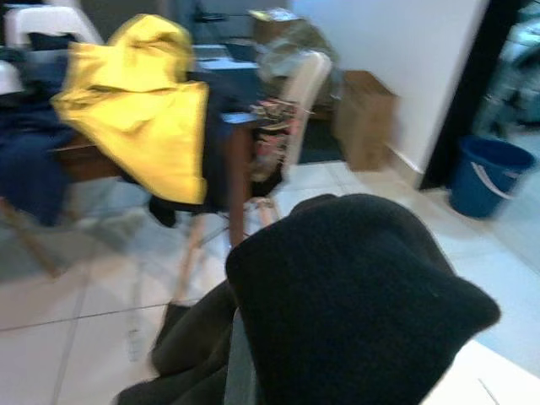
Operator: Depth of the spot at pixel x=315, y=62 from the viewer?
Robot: 870 millimetres
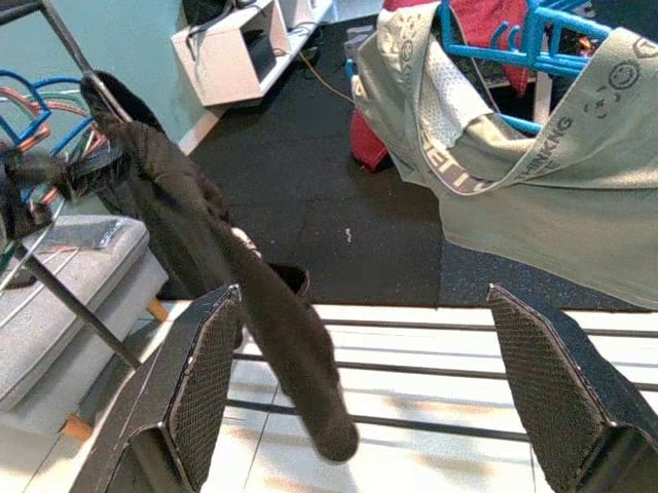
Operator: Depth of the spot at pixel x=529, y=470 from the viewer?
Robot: 738 millimetres
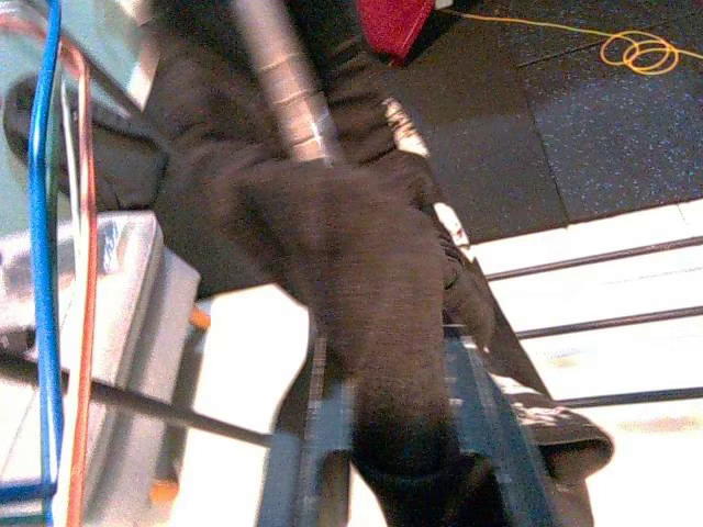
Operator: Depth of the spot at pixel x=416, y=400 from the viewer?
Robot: 65 millimetres
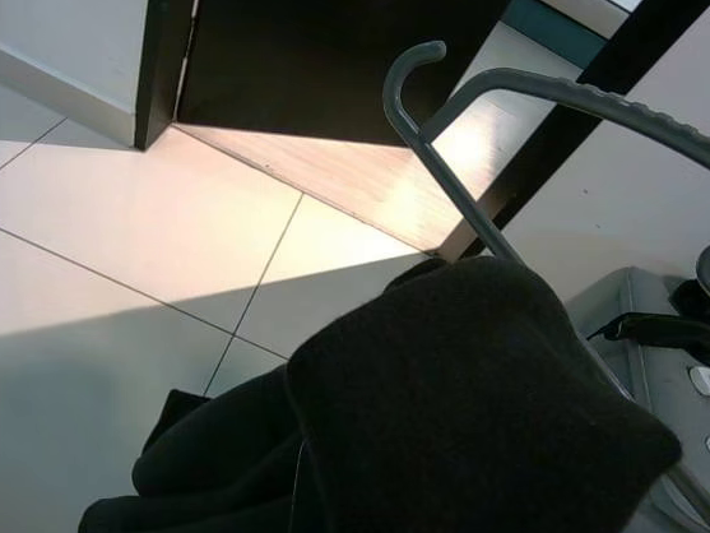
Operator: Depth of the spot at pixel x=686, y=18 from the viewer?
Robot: 869 millimetres
